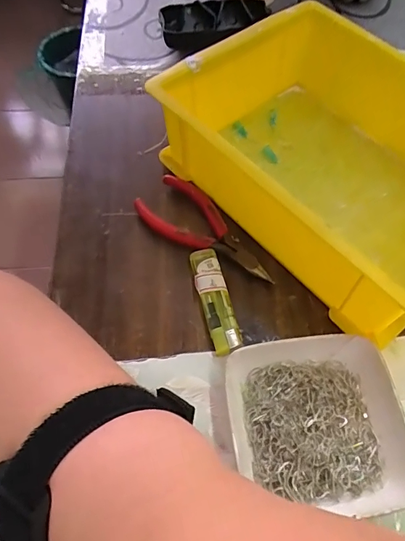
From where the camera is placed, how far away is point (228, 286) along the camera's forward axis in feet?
1.016

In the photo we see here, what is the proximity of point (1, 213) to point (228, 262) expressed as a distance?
1328 millimetres

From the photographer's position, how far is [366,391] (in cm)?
25.9

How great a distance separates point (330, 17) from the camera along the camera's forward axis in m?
0.375

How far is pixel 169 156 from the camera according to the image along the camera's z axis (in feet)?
1.173

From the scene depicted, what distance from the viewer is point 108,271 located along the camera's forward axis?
12.28 inches

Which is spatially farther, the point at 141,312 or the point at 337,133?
the point at 337,133

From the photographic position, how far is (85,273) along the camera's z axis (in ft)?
1.020

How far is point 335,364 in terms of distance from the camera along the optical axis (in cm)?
26.8

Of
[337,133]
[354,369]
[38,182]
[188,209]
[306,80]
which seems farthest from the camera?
[38,182]

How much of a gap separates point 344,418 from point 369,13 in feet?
1.544

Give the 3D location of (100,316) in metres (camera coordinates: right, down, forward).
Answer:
(-0.070, 0.031, 0.290)

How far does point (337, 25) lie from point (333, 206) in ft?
0.566

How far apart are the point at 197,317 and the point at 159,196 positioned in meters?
0.116

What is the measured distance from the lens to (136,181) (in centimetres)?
35.7

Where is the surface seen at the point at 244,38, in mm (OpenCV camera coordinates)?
(32, -179, 330)

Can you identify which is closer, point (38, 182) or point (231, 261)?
point (231, 261)

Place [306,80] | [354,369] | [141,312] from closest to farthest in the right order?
[354,369], [141,312], [306,80]

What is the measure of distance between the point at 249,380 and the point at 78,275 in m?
0.144

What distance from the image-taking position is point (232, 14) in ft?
1.454

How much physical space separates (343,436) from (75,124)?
352 millimetres

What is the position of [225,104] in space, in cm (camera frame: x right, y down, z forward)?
(2.0, -14.2, 36.5)
